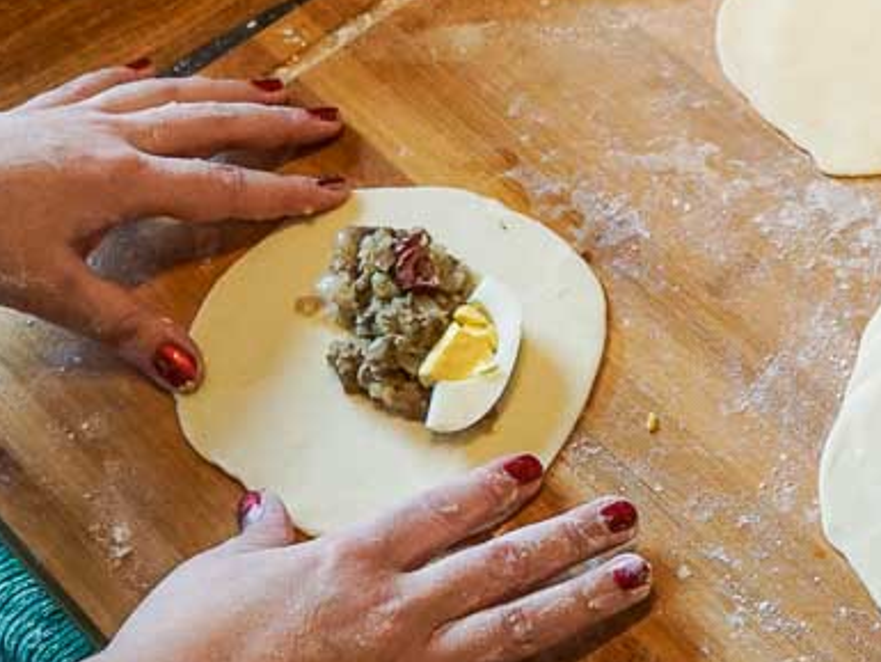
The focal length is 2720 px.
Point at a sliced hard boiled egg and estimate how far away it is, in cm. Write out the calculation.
Position in the image: (472, 358)
Endpoints: (440, 434), (504, 285)
Size in pixels = sqrt((504 - 440)^2 + (434 - 285)^2) = 162 px
Physical size ≈ 5.6 cm
Distance from the camera = focal length * physical size / size in pixels = 2720 * 5.6 / 162 = 94.0 cm
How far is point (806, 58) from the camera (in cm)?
101.3
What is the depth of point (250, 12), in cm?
106.7
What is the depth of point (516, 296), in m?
0.96
